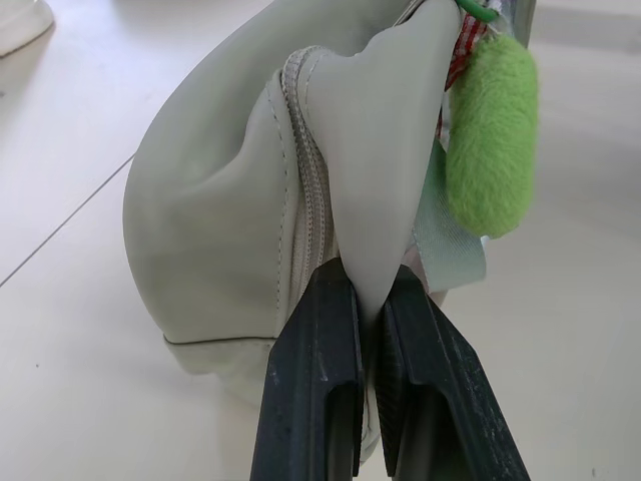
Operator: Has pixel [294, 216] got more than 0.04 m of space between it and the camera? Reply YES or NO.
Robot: YES
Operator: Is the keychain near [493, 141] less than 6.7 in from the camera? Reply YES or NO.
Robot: YES
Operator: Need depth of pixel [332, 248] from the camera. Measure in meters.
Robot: about 0.098 m
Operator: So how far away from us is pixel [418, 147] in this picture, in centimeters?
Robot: about 7.8 cm
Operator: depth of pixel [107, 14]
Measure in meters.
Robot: about 0.418 m
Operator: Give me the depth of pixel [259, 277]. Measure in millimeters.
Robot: about 112 mm
